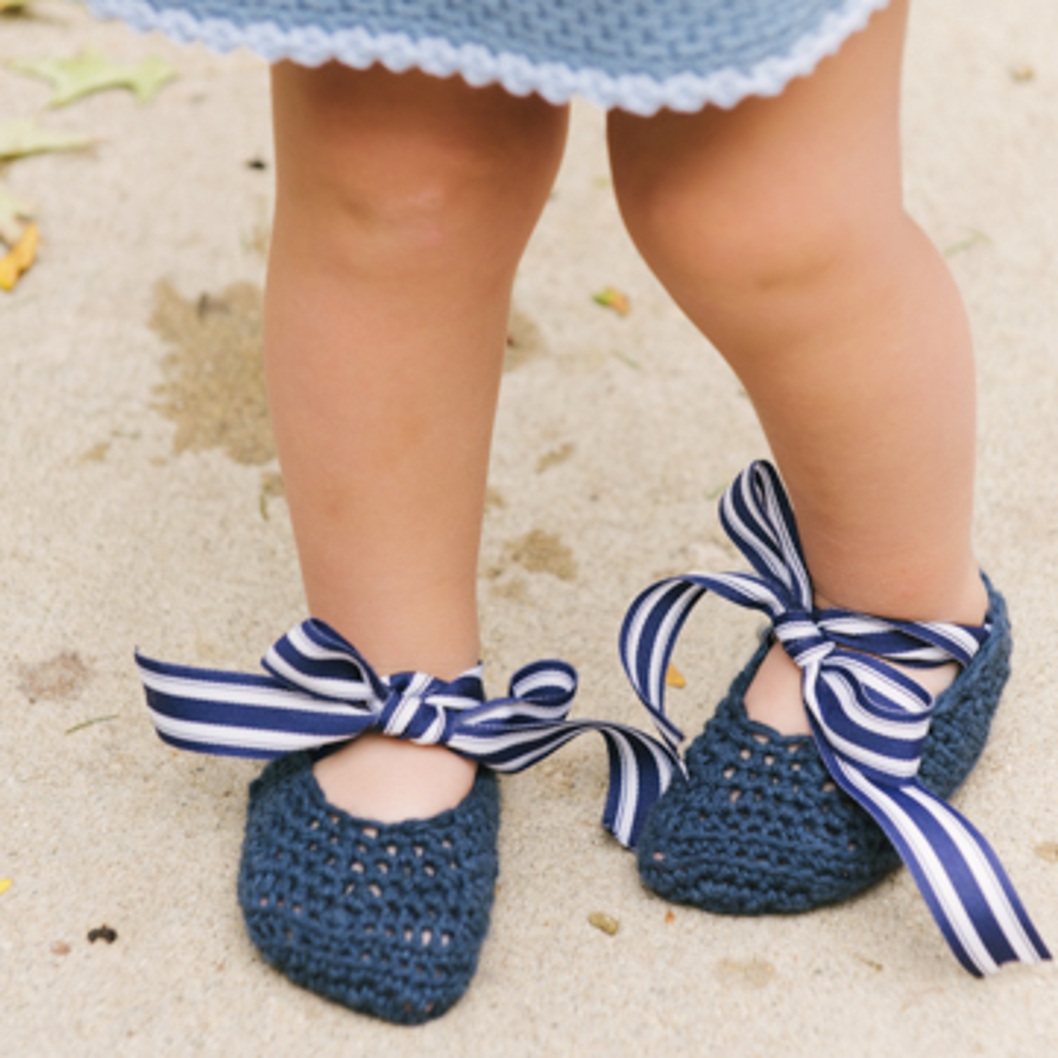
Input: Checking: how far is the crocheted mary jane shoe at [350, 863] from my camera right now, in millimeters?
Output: 838 mm.
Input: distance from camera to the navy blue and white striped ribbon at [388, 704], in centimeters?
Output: 85.0 cm.
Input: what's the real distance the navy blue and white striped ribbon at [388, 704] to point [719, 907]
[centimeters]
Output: 12.8 cm.
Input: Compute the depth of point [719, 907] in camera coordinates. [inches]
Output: 33.7 in.
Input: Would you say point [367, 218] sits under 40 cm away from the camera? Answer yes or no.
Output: No.
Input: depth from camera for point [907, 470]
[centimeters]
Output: 81.4 cm.
